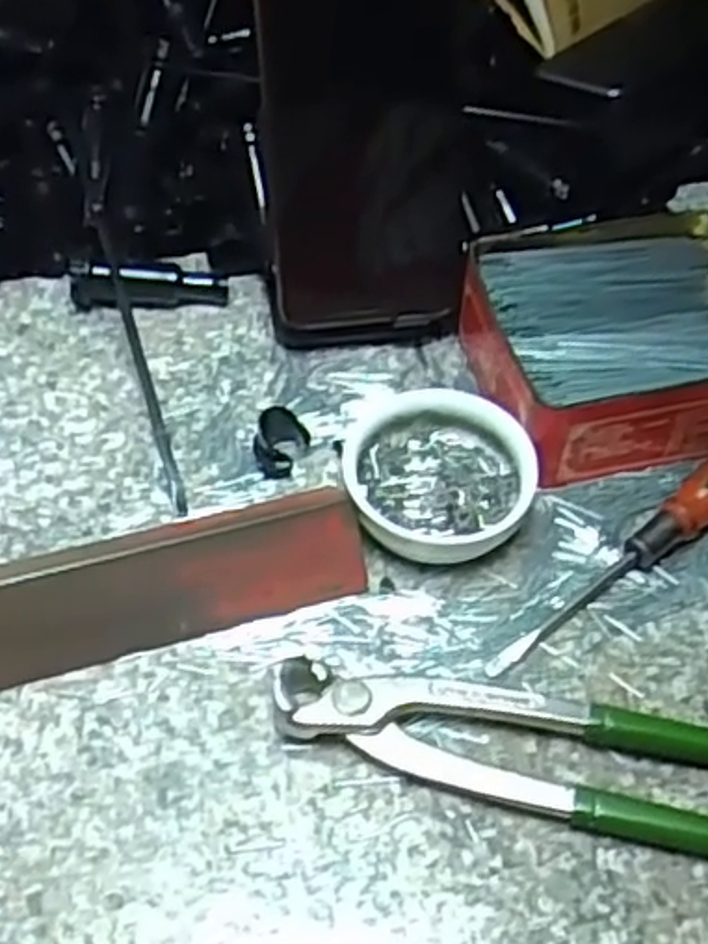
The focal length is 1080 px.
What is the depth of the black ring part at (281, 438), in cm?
42.4
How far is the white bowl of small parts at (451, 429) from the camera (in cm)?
41.6
